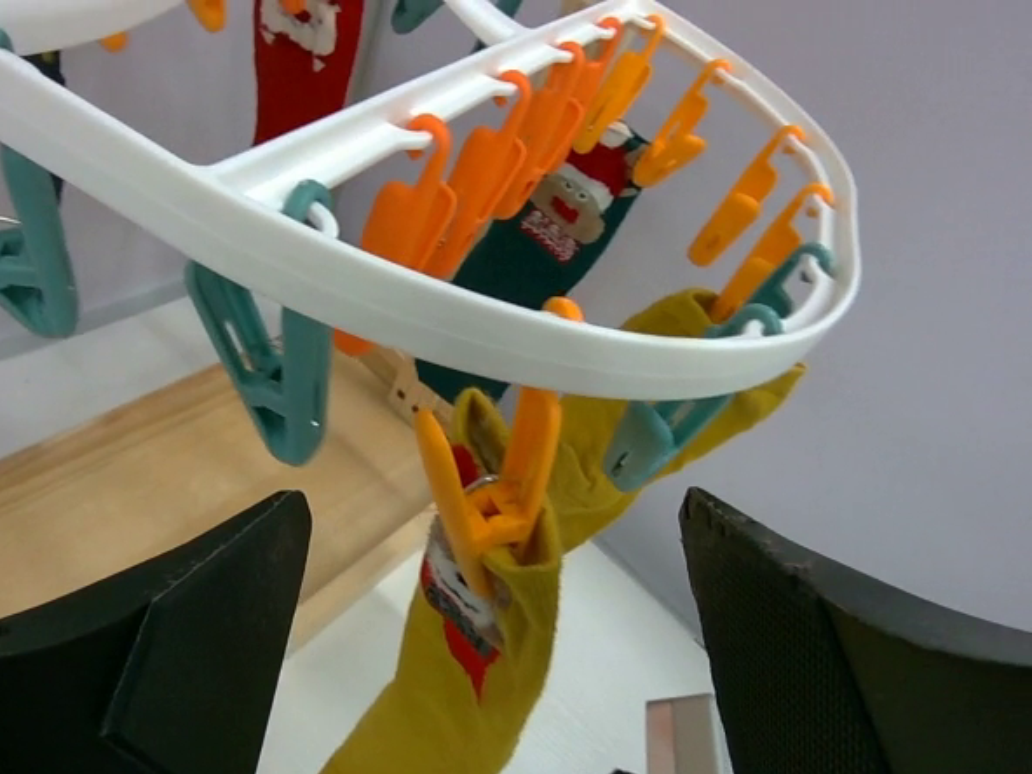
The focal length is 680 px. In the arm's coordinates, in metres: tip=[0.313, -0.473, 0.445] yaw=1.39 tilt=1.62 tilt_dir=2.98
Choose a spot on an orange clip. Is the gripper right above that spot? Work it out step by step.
Orange clip: pixel (488, 499)
Spot straight below the gripper: (487, 507)
Error right in the picture ≈ -0.001 m
Error up in the picture ≈ 0.001 m
Picture right, in the arm's axes = (cos(yaw), sin(yaw)) = (cos(1.39), sin(1.39)) = (0.180, 0.984)
Picture up, in the arm's axes = (-sin(yaw), cos(yaw)) = (-0.984, 0.180)
Move = error right × picture right + error up × picture up = -0.001 × (0.180, 0.984) + 0.001 × (-0.984, 0.180) = (-0.001, -0.001) m
Goal = tip + move = (0.313, -0.473) + (-0.001, -0.001) = (0.312, -0.474) m
Distance to move = √((-0.001)² + (-0.001)²) = 0.001 m
Lined up (within 0.02 m)? 0.001 < 0.02, so yes
